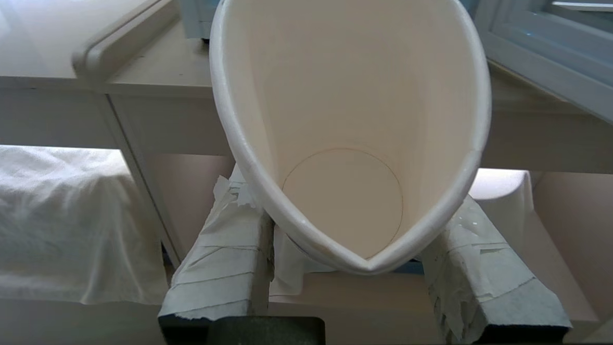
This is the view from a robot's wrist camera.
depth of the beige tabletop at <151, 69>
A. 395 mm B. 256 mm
A
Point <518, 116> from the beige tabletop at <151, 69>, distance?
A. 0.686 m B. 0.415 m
B
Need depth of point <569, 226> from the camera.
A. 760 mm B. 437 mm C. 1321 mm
A
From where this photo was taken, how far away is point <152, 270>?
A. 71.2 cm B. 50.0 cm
A
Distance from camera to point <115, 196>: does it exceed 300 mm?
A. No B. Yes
B
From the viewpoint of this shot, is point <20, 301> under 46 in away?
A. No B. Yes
B
